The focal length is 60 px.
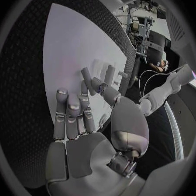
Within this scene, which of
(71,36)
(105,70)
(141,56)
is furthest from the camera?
(141,56)

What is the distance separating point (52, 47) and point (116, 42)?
209mm

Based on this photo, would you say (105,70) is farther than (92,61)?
Yes

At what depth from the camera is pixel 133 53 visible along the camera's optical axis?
394 mm

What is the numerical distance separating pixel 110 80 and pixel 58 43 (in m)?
0.153

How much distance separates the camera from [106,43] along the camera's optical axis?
0.461ft

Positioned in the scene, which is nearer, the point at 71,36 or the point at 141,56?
the point at 71,36

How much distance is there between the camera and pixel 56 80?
86 mm

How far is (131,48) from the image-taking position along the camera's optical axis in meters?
0.327

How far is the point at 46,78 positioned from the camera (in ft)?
0.230

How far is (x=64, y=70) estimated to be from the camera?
90 millimetres

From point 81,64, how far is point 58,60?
0.163 ft

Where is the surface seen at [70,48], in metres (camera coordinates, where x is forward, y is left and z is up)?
(0.082, 0.048, 0.070)

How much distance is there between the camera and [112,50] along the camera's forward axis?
6.82 inches

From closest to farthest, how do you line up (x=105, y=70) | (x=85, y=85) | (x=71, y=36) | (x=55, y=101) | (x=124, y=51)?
1. (x=71, y=36)
2. (x=55, y=101)
3. (x=85, y=85)
4. (x=105, y=70)
5. (x=124, y=51)

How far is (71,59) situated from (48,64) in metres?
0.042

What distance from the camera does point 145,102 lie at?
0.312 metres

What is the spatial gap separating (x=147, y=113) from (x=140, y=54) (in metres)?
0.996

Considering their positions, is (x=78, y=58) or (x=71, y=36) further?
(x=78, y=58)

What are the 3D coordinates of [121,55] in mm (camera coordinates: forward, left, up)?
(233, -108, 157)

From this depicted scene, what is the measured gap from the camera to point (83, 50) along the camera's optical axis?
10.3cm

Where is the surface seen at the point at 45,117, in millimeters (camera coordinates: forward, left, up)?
(90, 110, -32)

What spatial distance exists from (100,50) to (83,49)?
5.5cm
